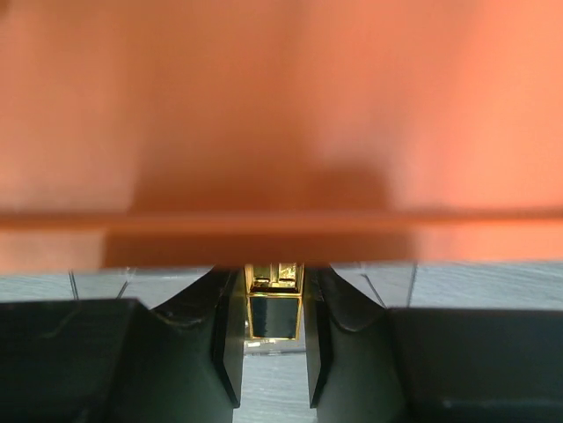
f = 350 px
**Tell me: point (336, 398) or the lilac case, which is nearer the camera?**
No lilac case visible

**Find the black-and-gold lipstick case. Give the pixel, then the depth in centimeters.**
(274, 315), 13.6 centimetres

